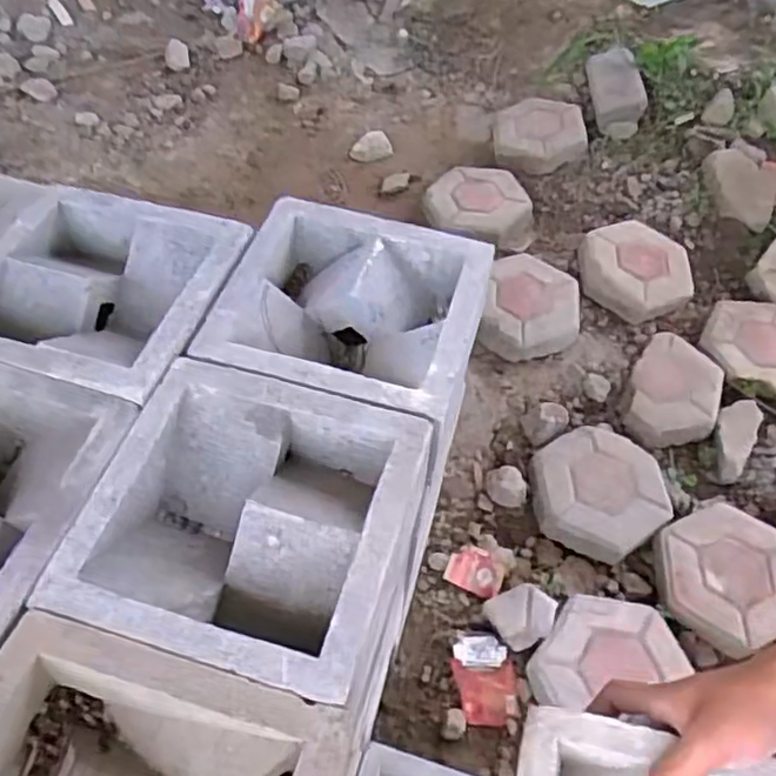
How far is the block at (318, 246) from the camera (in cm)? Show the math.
Edge pixels: (231, 275), (475, 336)
Actual span ≈ 21.0 cm
Span in the image = √((475 − 231)² + (336 − 275)²) = 252 px
Focal length ≈ 730 px
Distance = focal length × actual span / span in the image = 730 × 21.0 / 252 = 60.8 cm
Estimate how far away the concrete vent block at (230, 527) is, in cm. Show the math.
Edge pixels: (105, 471), (405, 572)
Actual span ≈ 21.5 cm
Span in the image = √((405 − 105)² + (572 − 471)²) = 317 px
Distance = focal length × actual span / span in the image = 730 × 21.5 / 317 = 49.5 cm
